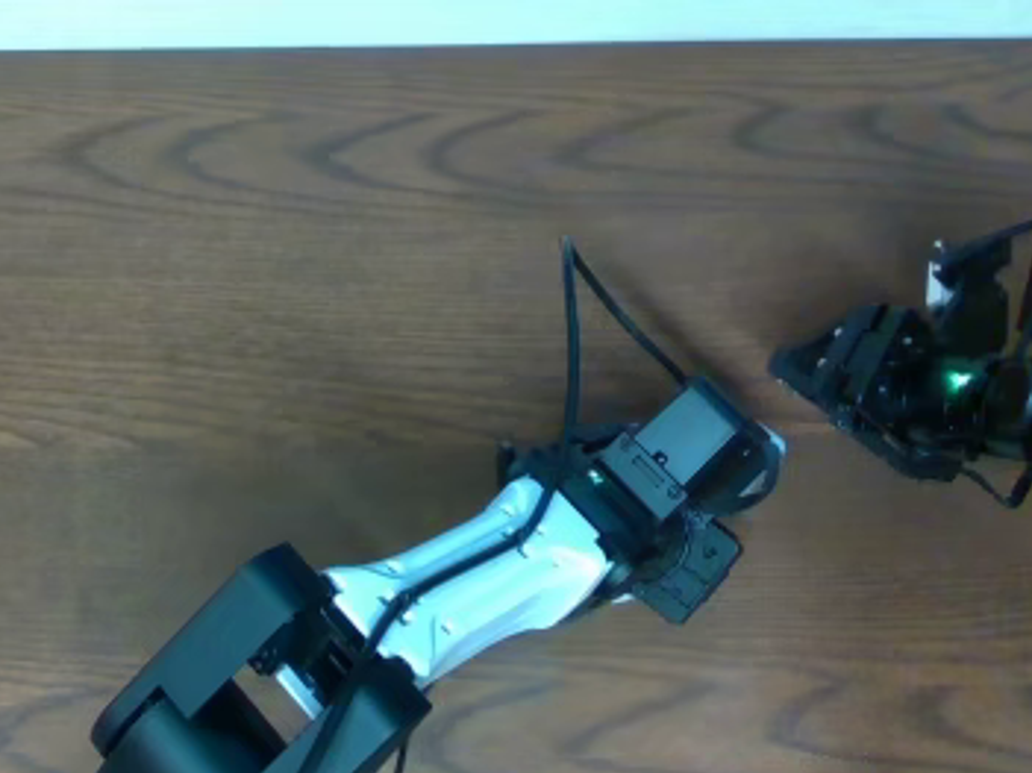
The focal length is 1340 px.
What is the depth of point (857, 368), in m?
0.784
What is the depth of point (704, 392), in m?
0.705
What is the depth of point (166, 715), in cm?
53.5
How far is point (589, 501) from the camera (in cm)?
66.5
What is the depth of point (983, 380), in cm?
72.7
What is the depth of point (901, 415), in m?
0.773
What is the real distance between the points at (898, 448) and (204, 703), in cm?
48.1
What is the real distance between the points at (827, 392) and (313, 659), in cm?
40.6
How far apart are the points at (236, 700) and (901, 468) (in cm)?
48.3
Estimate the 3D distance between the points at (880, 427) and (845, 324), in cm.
6.9
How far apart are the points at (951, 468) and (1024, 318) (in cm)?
12.2
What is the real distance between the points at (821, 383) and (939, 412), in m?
0.068
